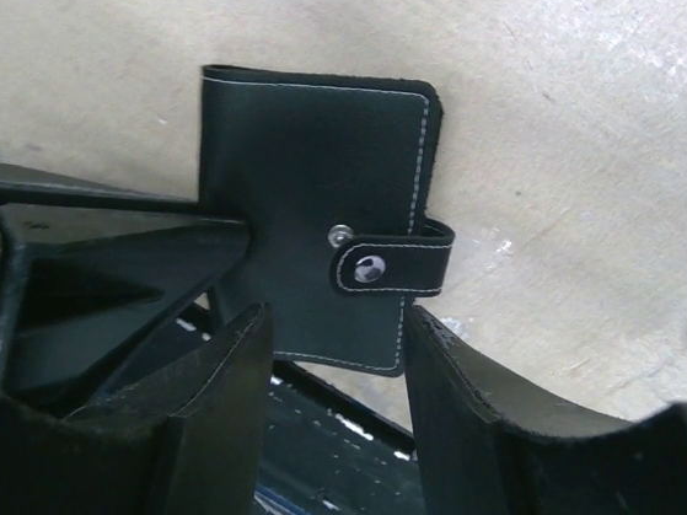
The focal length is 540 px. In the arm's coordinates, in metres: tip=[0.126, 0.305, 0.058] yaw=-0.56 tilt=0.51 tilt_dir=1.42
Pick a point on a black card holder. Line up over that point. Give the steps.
Black card holder: pixel (317, 140)
Where the gripper would land: (356, 280)
Gap right in the picture ≈ -0.014 m
Gap up in the picture ≈ 0.045 m
Picture right, in the arm's axes = (cos(yaw), sin(yaw)) = (cos(-0.56), sin(-0.56)) = (0.847, -0.531)
Picture up, in the arm's axes = (-sin(yaw), cos(yaw)) = (0.531, 0.847)
Move = gap right × picture right + gap up × picture up = -0.014 × (0.847, -0.531) + 0.045 × (0.531, 0.847) = (0.012, 0.046) m
Target = tip + move = (0.126, 0.305) + (0.012, 0.046) = (0.138, 0.351) m
Distance to move = √(0.012² + 0.046²) = 0.048 m
Lined up before moving (within 0.02 m)? 0.048 ≥ 0.02, so no
